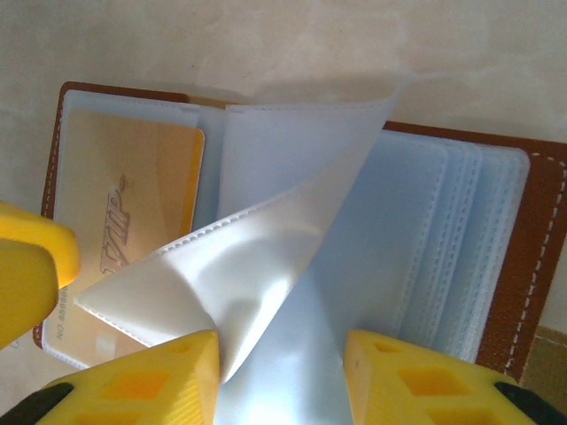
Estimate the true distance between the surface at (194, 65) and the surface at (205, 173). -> 3.9 centimeters.
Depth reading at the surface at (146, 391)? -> 6.6 centimeters.
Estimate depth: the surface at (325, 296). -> 8.8 centimeters.
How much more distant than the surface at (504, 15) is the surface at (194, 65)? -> 3.0 centimeters.
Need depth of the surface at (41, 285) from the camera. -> 7.3 centimeters.
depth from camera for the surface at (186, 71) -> 11.3 centimeters.
